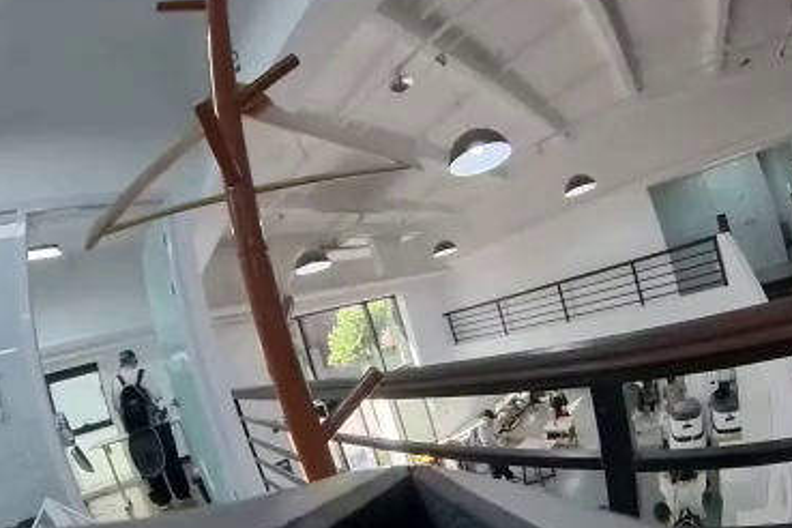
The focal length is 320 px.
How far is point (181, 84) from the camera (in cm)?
192.7
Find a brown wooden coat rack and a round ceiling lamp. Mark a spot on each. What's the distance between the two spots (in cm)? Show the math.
Brown wooden coat rack: pixel (243, 215), depth ≈ 31.1 cm
Round ceiling lamp: pixel (473, 151), depth ≈ 224.4 cm
Difference across the image ≈ 123.9 cm
Depth difference = 224.4 - 31.1 = 193.3 cm
Distance = √(difference across the image² + depth difference²) = √(123.9² + 193.3²) = 229.6 cm
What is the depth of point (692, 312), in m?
4.149
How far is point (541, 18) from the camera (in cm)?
253.3
